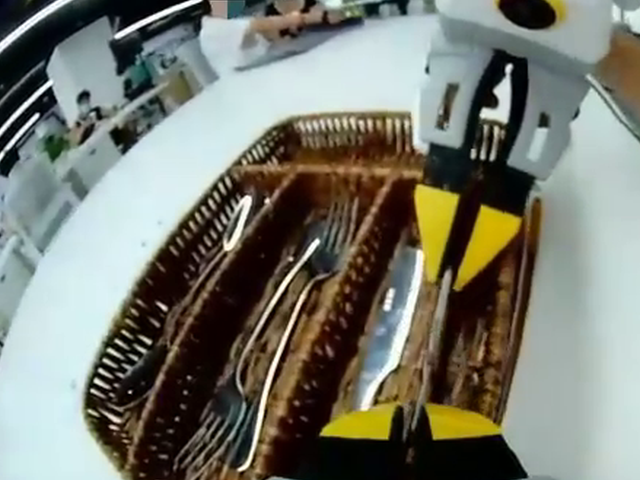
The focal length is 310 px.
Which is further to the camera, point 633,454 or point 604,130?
point 604,130

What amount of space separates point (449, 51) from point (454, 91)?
0.071 feet

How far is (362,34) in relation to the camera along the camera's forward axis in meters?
1.003

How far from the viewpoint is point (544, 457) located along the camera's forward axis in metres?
0.097

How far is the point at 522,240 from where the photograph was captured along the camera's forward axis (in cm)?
18.9

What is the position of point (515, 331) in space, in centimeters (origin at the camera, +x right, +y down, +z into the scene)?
(11.4, 5.4, 15.0)

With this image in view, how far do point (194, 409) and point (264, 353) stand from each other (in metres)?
0.064

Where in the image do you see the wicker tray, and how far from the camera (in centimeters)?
[174, 308], 24.8 centimeters

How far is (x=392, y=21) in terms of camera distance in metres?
1.216

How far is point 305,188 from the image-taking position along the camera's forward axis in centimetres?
25.8

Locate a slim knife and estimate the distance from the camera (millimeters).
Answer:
(432, 339), 135 millimeters

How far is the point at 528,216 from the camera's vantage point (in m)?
0.201

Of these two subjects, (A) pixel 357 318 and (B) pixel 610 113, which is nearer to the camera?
(A) pixel 357 318

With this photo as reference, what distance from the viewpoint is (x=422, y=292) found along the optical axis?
0.611 ft

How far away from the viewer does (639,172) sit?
0.199 meters

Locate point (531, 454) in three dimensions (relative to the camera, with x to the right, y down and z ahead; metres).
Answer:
(0.103, 0.111, 0.102)

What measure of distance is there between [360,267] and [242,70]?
1131mm

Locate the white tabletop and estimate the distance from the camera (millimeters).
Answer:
(613, 352), 115 millimeters

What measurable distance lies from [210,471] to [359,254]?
0.165 metres

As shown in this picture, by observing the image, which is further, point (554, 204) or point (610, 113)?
point (610, 113)
